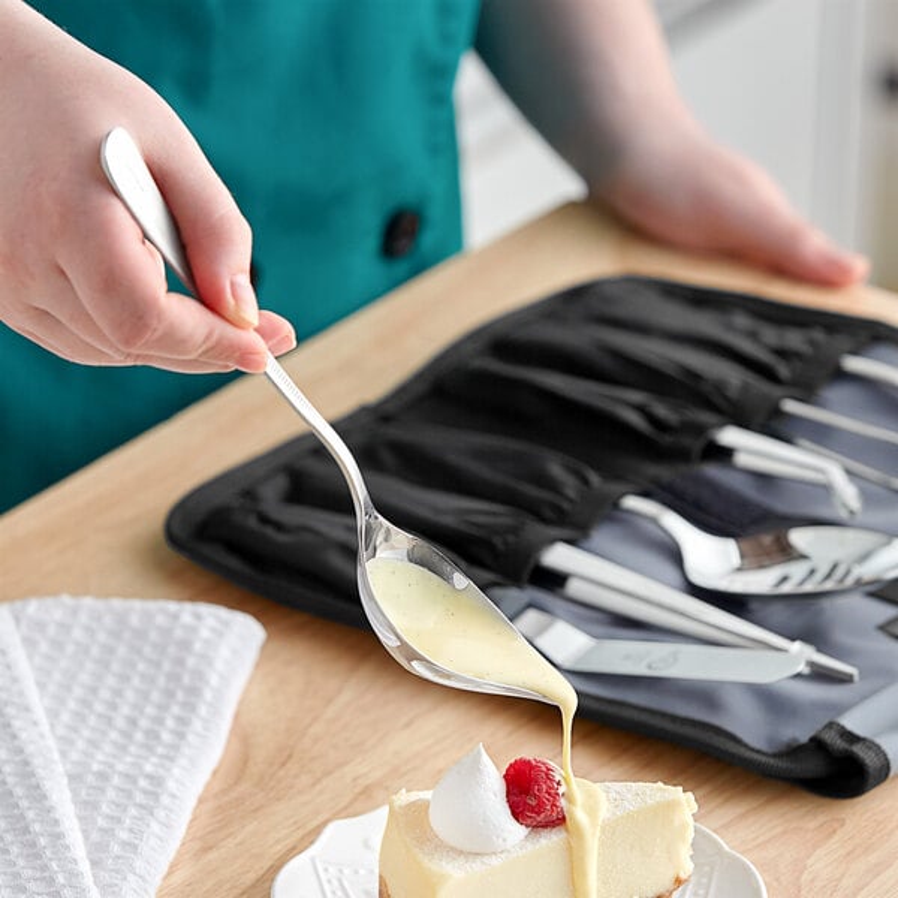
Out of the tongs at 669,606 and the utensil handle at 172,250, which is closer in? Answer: utensil handle
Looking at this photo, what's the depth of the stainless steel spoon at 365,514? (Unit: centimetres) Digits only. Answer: 76.8
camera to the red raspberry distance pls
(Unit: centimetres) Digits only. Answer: 71.2
